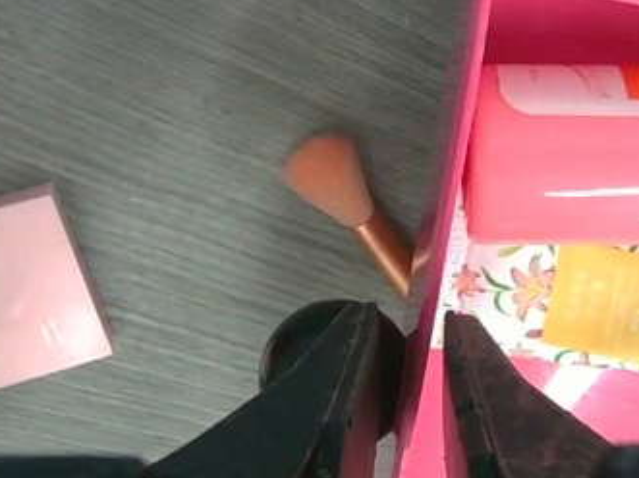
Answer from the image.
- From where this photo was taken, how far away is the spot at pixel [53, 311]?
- I'd say 24.0 centimetres.
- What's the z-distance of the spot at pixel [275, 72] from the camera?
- Maybe 23.5 centimetres.
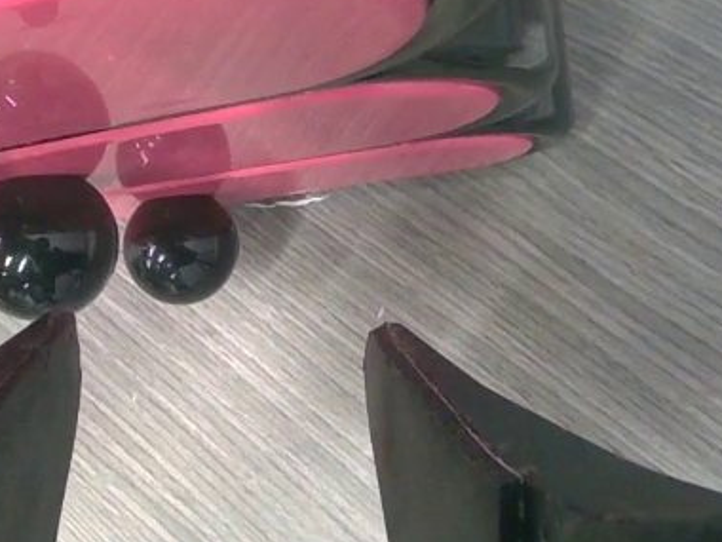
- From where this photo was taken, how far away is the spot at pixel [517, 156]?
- I'd say 22.3 centimetres.
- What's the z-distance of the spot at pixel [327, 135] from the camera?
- Maybe 14.3 centimetres.
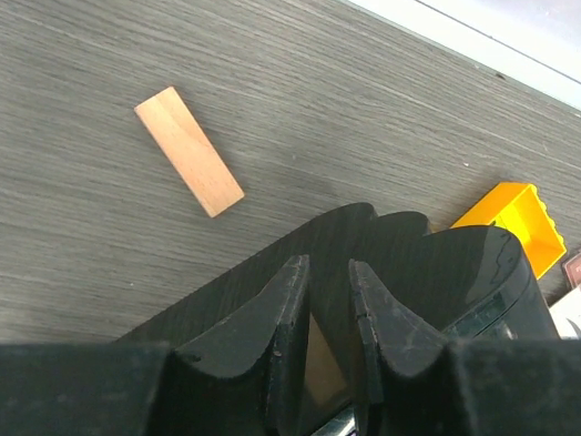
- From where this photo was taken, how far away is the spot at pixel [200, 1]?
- I'd say 28.6 centimetres.
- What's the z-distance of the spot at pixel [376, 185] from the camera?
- Maybe 33.0 centimetres.
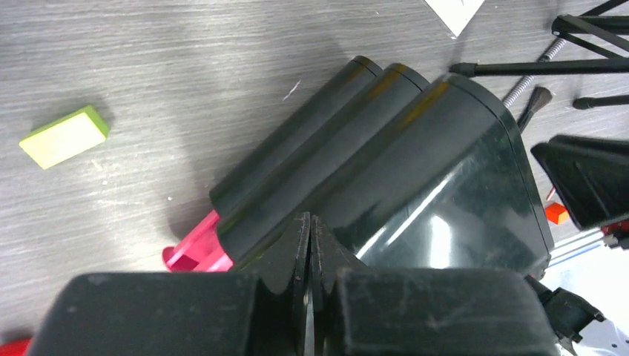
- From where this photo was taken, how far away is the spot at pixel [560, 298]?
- I'd say 53.6 centimetres.
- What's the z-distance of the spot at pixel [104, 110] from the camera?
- Maybe 26.2 centimetres.
